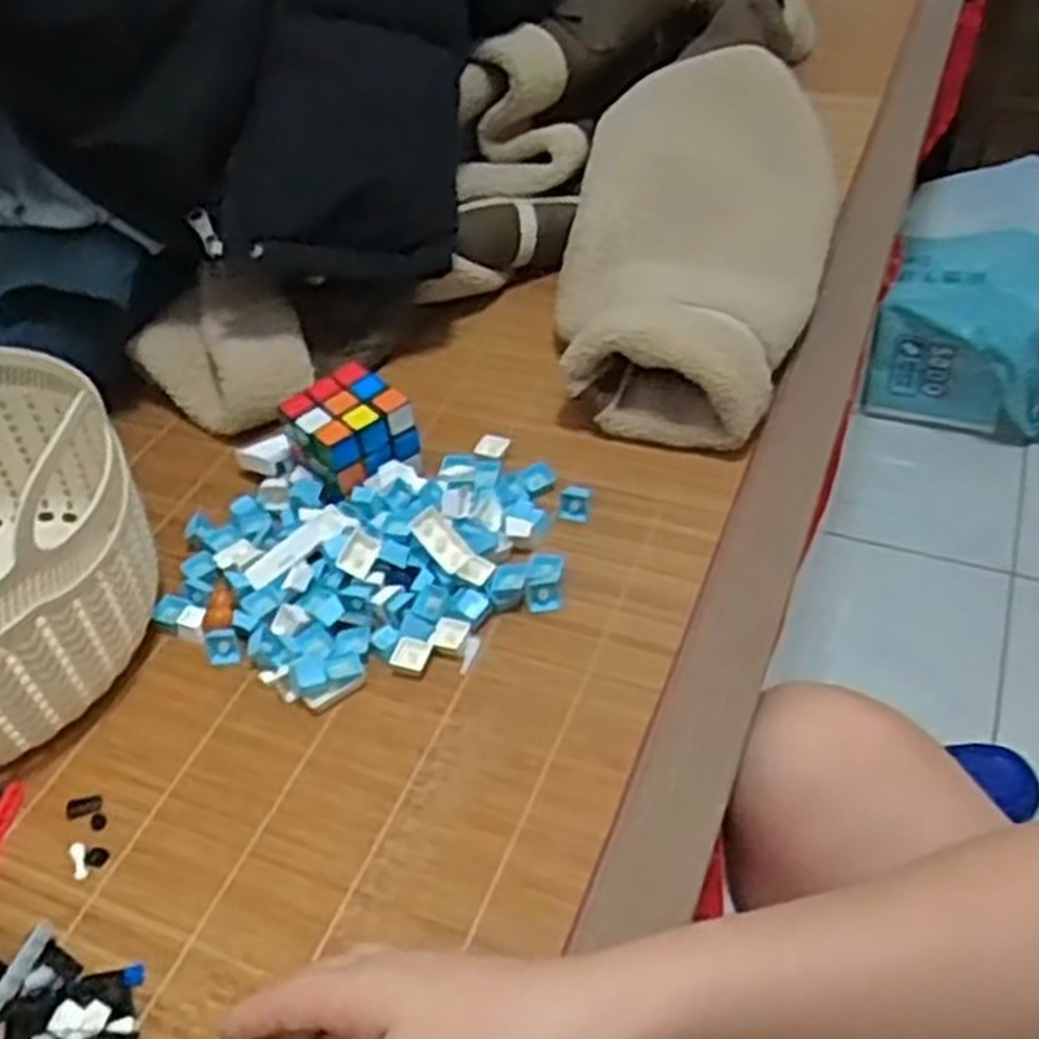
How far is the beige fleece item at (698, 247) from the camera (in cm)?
74.0
